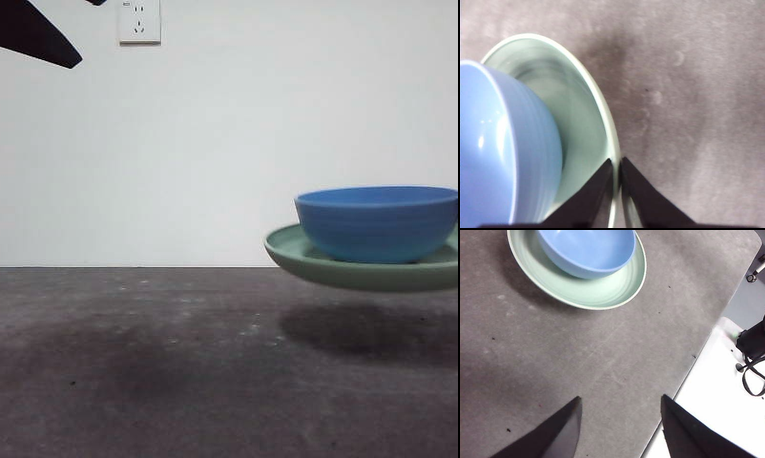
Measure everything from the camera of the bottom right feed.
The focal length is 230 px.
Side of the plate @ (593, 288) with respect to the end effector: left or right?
Left
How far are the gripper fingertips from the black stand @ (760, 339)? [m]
Approximately 0.408 meters
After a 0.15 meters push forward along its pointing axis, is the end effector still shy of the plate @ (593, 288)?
Yes
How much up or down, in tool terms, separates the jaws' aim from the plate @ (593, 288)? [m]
0.027 meters up
